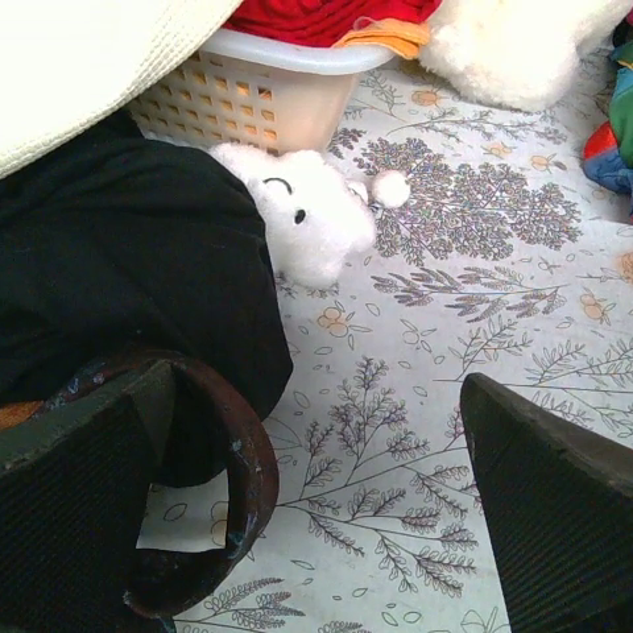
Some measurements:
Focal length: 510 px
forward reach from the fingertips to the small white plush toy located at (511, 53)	276 millimeters
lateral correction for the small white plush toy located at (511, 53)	Right
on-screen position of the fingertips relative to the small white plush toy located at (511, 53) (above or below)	Below
